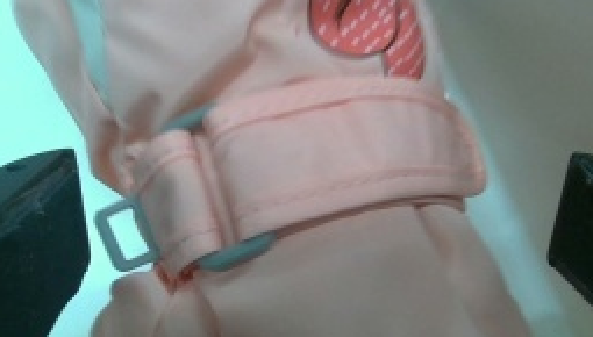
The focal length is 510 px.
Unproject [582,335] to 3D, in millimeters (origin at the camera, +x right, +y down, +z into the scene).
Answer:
(98, 57, 171)

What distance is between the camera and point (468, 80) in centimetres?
18.8

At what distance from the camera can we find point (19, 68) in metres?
0.188

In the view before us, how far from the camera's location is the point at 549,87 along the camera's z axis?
0.616ft

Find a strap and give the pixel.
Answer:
[340, 168]

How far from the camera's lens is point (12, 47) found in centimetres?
18.9

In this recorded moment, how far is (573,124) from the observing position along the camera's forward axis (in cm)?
18.5

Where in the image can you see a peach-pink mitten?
(305, 54)

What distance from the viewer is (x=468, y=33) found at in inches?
7.53

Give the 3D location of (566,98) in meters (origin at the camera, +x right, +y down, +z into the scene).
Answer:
(0.099, -0.025, 0.187)

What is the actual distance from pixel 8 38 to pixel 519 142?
195 mm

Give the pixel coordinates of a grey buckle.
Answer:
[124,233]

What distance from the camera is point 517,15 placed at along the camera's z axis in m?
0.192

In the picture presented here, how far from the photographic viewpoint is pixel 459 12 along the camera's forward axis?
0.633ft
